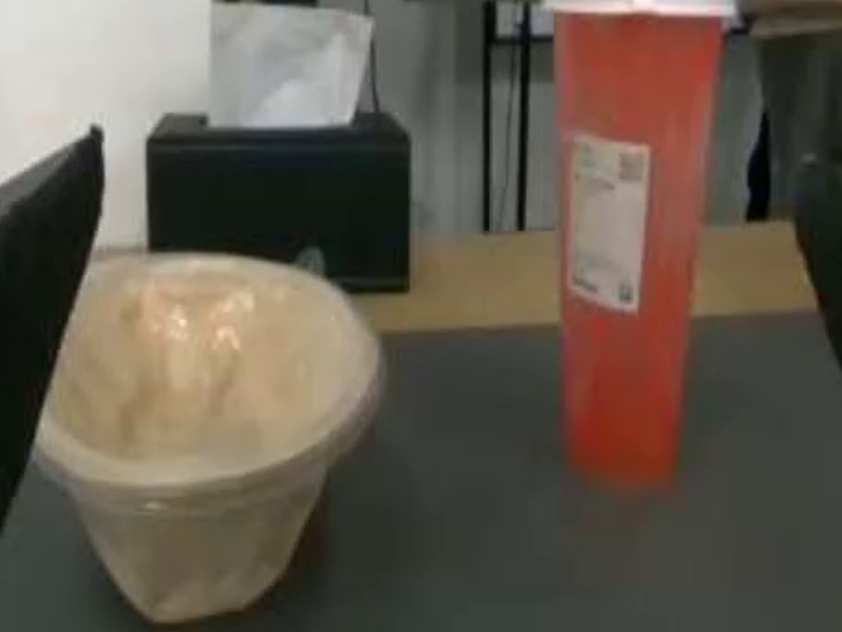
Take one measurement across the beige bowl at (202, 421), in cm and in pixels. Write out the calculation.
Actual size ≈ 16.8 cm
Edge pixels: (140, 610), (256, 261)
Apparent size = √((256 - 140)² + (610 - 261)²) = 368 px
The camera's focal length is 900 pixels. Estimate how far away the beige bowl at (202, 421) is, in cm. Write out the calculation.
Distance from the camera = focal length × actual size / apparent size = 900 × 16.8 / 368 = 41.1 cm
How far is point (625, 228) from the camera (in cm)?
40.6
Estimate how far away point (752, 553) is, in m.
0.379
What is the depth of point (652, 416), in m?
0.422
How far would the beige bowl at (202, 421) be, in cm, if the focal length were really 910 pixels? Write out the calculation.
Distance from the camera = focal length × actual size / apparent size = 910 × 16.8 / 368 = 41.5 cm
